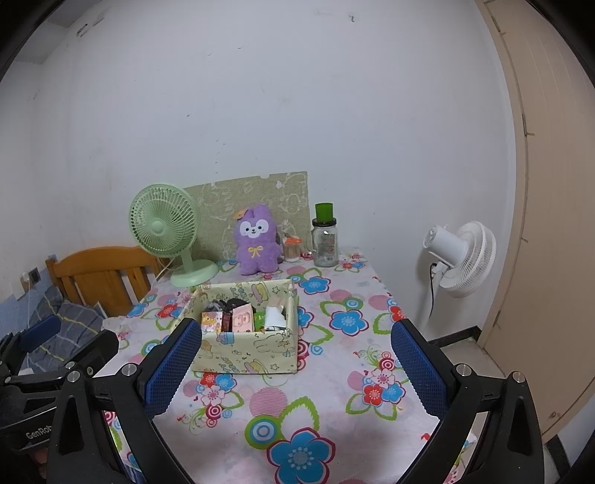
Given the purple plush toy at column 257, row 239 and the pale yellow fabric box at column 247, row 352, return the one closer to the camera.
the pale yellow fabric box
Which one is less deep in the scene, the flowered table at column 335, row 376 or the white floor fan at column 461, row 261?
the flowered table
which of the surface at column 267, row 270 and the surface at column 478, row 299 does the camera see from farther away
the surface at column 478, row 299
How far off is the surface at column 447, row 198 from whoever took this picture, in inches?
30.1 inches
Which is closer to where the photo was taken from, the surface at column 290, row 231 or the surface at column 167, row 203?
the surface at column 167, row 203
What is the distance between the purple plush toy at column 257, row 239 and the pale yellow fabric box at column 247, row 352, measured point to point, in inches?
16.3 inches
